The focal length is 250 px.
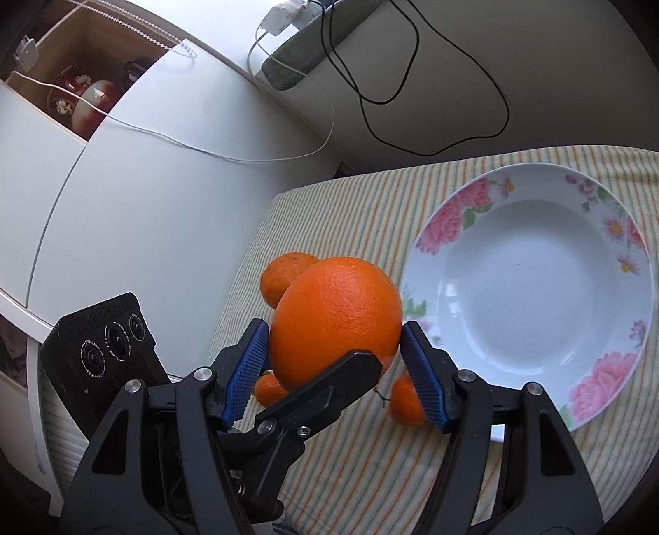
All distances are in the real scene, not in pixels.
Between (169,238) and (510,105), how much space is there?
2.046ft

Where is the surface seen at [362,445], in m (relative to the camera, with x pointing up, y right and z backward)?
(-0.146, 0.024, -0.161)

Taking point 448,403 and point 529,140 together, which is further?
point 529,140

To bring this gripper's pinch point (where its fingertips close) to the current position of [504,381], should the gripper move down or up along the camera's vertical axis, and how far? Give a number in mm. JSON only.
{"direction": "down", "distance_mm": 35}

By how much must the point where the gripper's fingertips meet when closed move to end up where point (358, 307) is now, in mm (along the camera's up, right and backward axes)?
(18, 10, 31)

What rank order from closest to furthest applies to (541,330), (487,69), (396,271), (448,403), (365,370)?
(448,403) < (365,370) < (541,330) < (396,271) < (487,69)

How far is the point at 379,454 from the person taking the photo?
0.485 feet

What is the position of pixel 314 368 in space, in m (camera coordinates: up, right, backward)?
(-0.042, -0.007, -0.093)

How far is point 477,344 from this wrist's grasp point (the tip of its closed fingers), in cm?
9.6

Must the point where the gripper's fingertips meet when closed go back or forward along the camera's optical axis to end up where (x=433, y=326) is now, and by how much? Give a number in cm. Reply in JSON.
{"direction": "forward", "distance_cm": 2.4}

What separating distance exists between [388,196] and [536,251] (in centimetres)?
16.8

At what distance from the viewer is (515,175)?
0.139 m

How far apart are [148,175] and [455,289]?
477 mm

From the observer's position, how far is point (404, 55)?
11.15 inches

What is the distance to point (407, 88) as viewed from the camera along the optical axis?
0.346m

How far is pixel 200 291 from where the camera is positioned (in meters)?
0.428

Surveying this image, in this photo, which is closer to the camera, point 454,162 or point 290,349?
point 290,349

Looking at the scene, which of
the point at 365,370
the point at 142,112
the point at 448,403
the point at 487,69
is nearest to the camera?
the point at 448,403

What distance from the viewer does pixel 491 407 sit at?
0.054 m

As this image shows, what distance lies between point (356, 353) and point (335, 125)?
0.531 m

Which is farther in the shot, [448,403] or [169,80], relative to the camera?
[169,80]

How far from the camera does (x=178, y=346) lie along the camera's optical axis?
1.300ft

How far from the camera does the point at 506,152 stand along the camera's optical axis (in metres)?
0.362

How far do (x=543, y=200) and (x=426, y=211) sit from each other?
0.113m

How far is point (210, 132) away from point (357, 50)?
1.017ft

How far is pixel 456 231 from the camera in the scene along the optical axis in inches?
6.60

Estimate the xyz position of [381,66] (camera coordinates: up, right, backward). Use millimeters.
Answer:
(318, 82, -320)
